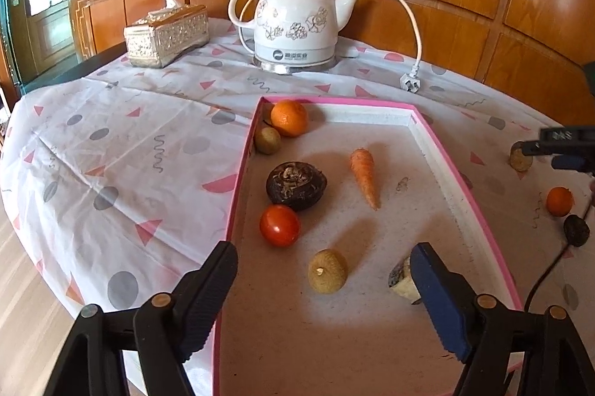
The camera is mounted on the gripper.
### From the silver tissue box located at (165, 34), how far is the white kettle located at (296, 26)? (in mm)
Roughly 269 mm in a straight line.

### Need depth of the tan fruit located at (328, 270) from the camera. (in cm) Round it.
Depth: 15 cm.

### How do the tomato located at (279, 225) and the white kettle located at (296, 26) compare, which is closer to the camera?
The tomato is nearer.

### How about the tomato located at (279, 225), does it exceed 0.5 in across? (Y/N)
Y.

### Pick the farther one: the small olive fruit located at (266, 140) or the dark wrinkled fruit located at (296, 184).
The small olive fruit is the more distant one.

